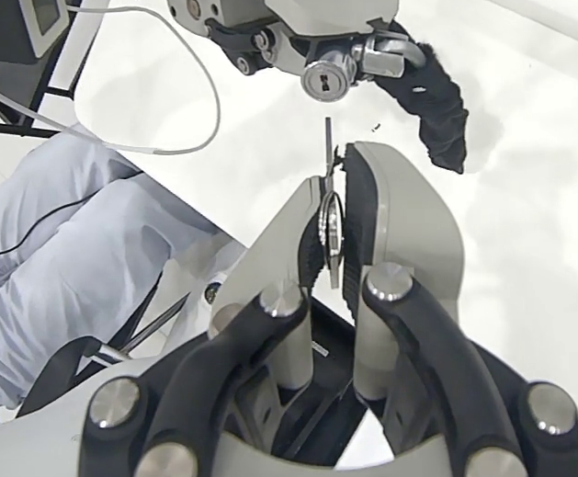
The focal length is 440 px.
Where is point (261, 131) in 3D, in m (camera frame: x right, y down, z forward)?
(-0.038, -0.134, 0.556)

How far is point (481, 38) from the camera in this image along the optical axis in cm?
41.6

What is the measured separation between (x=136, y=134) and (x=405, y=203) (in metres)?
0.63

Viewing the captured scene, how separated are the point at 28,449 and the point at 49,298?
48.1 cm

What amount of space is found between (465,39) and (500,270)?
24.9cm

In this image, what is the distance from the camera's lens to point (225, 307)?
96mm

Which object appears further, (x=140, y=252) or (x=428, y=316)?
(x=140, y=252)

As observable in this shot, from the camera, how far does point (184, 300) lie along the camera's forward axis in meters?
1.01

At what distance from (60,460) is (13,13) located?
0.36 m

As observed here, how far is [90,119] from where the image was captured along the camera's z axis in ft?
2.29

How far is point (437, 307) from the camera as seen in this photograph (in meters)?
0.08

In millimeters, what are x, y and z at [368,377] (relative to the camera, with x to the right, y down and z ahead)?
(17, 30, 97)

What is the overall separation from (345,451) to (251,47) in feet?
2.51

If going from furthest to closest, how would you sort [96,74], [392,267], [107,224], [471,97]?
[107,224]
[96,74]
[471,97]
[392,267]

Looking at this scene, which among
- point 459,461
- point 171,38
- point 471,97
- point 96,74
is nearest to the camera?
point 459,461

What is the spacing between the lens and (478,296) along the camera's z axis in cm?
44.8

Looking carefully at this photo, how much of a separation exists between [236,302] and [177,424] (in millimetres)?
31

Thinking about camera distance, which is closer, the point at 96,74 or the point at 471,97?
the point at 471,97

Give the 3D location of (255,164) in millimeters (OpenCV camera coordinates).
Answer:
(-46, -94, 565)

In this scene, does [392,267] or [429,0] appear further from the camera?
[429,0]

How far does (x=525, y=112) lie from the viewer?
40.5 centimetres

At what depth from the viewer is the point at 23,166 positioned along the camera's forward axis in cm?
88.8

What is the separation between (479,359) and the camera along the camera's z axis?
7.5 centimetres
